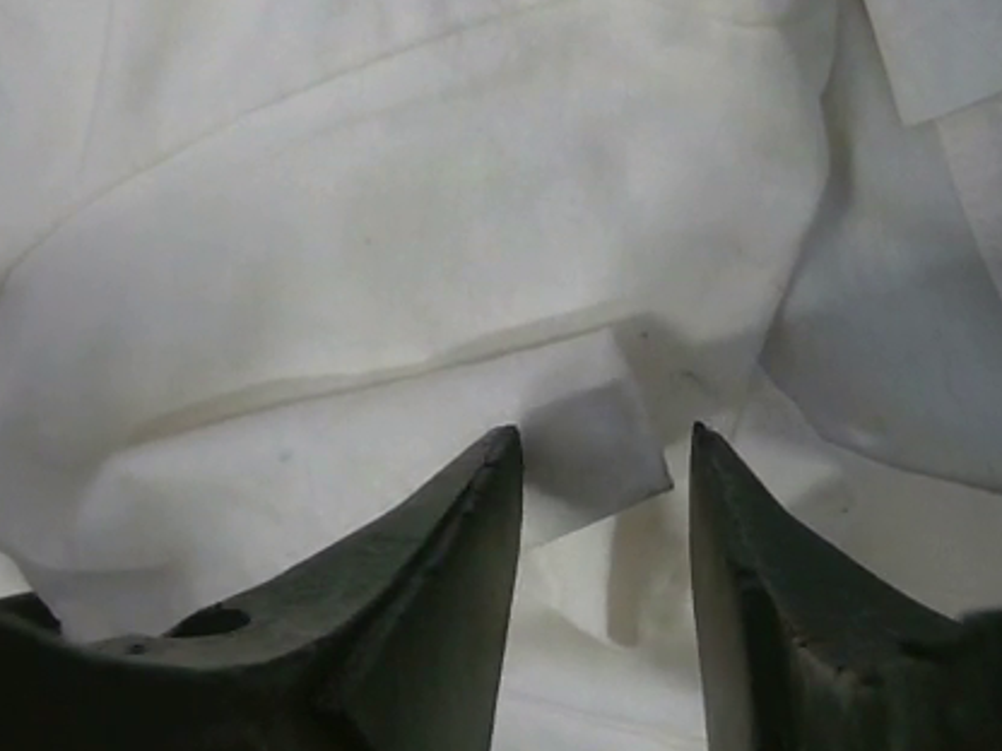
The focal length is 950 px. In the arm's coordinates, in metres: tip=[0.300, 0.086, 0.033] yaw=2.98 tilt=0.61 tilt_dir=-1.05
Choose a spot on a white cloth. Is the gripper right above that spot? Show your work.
White cloth: pixel (323, 121)
Spot straight below the gripper: (602, 451)
Offset right in the picture ≈ -0.053 m
Offset up in the picture ≈ 0.047 m
Picture right, in the arm's axes = (cos(yaw), sin(yaw)) = (cos(2.98), sin(2.98)) = (-0.987, 0.161)
Picture up, in the arm's axes = (-sin(yaw), cos(yaw)) = (-0.161, -0.987)
Move = offset right * picture right + offset up * picture up = -0.053 * (-0.987, 0.161) + 0.047 * (-0.161, -0.987) = (0.045, -0.055) m
New position = tip + move = (0.300, 0.086) + (0.045, -0.055) = (0.345, 0.031) m
Distance to move = sqrt(0.045^2 + (-0.055)^2) = 0.071 m
Lined up (within 0.02 m)? 0.071 >= 0.02, so no
